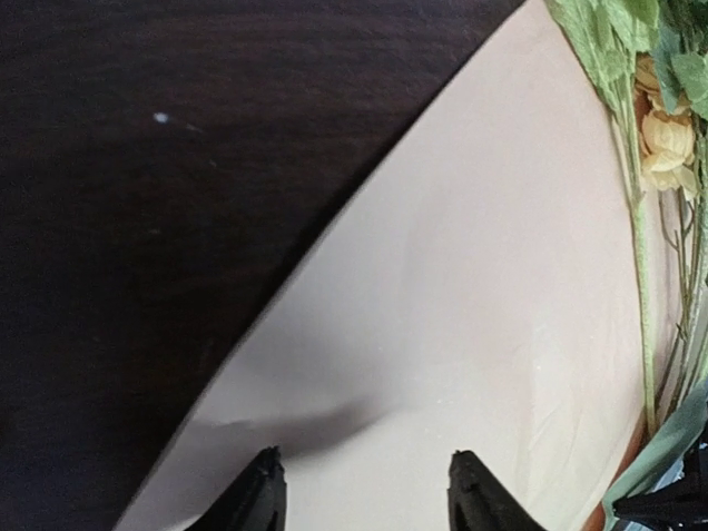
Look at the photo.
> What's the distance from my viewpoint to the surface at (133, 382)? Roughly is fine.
Approx. 8 cm.
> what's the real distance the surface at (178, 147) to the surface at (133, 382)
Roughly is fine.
Approx. 6 cm.
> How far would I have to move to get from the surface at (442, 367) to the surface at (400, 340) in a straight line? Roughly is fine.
Approx. 2 cm.
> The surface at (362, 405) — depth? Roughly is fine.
Approx. 11 cm.
